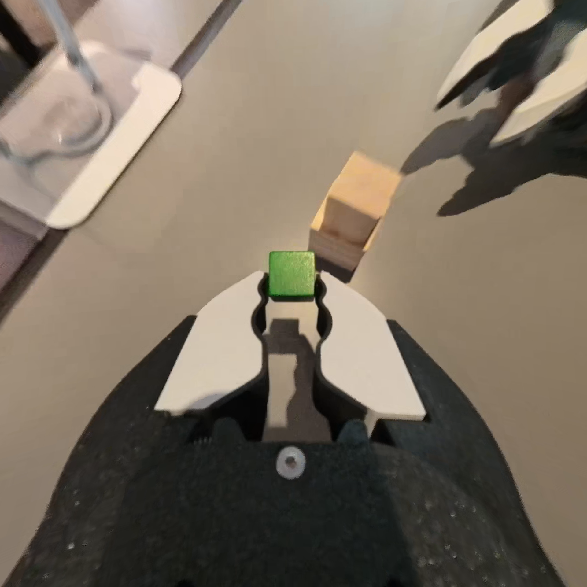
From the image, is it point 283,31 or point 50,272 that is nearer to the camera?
point 50,272

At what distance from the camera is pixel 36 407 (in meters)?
0.22

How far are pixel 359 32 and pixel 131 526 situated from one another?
0.48 metres

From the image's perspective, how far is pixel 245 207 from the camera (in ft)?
0.87

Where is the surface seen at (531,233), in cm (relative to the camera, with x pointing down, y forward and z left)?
(-6.2, 25.5, -24.7)

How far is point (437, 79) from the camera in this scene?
0.30 m

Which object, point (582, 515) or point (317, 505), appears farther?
point (582, 515)

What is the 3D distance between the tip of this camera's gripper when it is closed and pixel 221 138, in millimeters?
236

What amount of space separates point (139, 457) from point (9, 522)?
0.952ft

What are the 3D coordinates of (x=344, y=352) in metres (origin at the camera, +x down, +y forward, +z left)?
(0.019, 0.079, -0.016)

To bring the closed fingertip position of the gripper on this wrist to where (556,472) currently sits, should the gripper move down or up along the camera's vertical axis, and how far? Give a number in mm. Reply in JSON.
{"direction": "down", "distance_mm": 159}

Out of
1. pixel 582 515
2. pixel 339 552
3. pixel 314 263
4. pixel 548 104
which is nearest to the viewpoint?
pixel 339 552

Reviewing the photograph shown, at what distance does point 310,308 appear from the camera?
0.24 m

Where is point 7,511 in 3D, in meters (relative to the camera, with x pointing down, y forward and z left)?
(0.179, 0.202, 0.235)

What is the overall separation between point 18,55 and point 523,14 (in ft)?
2.90

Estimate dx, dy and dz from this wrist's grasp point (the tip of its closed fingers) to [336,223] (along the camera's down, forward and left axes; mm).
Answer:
(-44, 49, -34)

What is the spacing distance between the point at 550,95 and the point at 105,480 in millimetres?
308

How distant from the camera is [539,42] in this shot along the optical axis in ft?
0.66

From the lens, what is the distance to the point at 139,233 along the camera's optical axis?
25.9 cm

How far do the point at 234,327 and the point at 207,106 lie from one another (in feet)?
1.07

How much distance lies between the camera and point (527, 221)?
0.26 meters

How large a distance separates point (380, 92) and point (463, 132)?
4.28 inches

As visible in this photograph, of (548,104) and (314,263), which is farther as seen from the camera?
(548,104)

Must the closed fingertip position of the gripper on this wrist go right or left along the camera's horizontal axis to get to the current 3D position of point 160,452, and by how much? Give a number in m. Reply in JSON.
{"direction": "left", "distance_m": 0.028}

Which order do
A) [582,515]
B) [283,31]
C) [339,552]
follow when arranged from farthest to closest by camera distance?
1. [283,31]
2. [582,515]
3. [339,552]

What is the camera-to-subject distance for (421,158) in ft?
0.91

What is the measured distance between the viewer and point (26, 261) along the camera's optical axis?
0.25 meters
